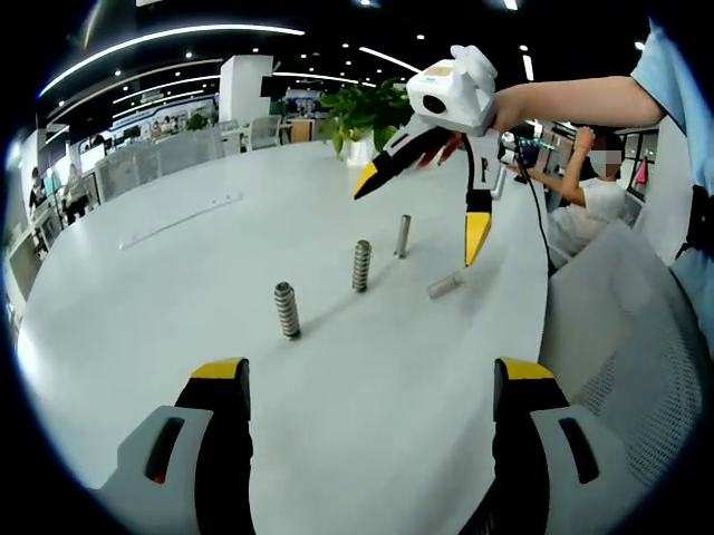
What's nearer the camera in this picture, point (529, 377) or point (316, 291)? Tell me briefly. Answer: Should be point (529, 377).
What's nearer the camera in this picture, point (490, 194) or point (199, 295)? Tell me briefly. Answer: Should be point (490, 194).
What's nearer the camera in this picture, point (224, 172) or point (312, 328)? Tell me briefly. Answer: Should be point (312, 328).
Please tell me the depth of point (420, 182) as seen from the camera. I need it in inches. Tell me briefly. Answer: 24.9 inches from the camera.
